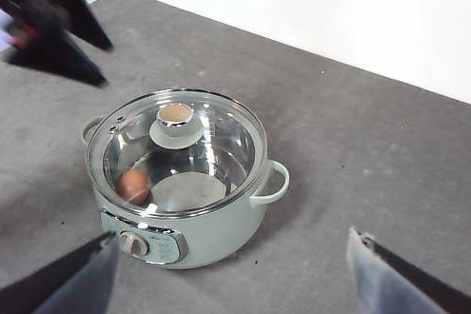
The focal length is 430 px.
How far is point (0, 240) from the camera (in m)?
0.63
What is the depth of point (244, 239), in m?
0.58
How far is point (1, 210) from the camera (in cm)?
66.2
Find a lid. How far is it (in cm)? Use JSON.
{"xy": [154, 172], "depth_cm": 64.8}
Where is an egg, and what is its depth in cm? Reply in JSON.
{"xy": [133, 184], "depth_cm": 58.7}
